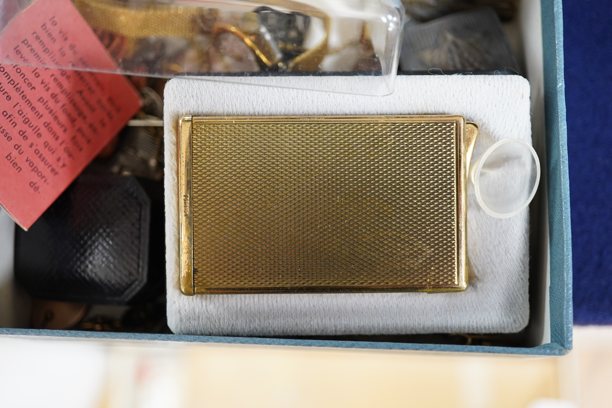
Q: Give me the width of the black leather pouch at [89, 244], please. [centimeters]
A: approx. 4.6 centimeters
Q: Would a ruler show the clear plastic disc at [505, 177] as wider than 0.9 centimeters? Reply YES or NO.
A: YES
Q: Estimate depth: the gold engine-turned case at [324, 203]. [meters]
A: approx. 0.174 meters
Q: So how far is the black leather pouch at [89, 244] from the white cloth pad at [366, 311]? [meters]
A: approx. 0.084 meters
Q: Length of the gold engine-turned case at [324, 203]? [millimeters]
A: approx. 78 millimeters
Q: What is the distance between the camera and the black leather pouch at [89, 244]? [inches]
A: approx. 7.5 inches
